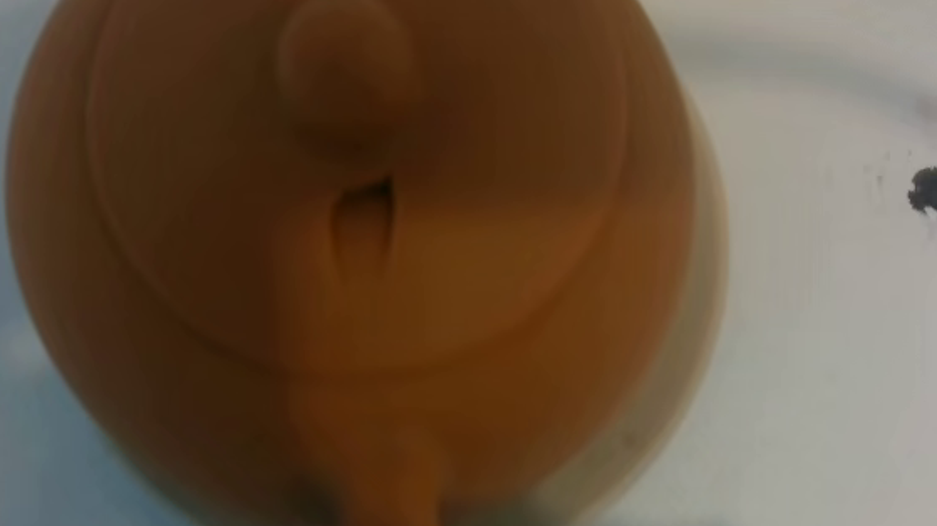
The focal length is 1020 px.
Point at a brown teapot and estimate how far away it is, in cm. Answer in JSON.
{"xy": [352, 240], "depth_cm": 10.5}
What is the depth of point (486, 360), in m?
0.11
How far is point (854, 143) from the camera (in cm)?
17.7
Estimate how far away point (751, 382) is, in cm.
17.3
